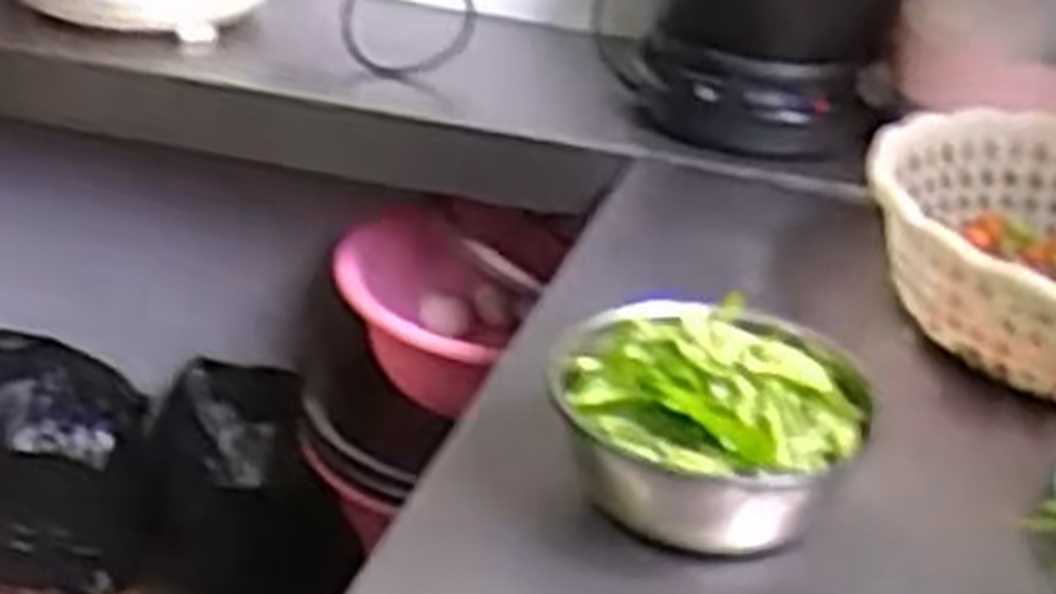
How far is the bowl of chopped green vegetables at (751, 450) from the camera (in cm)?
87.1
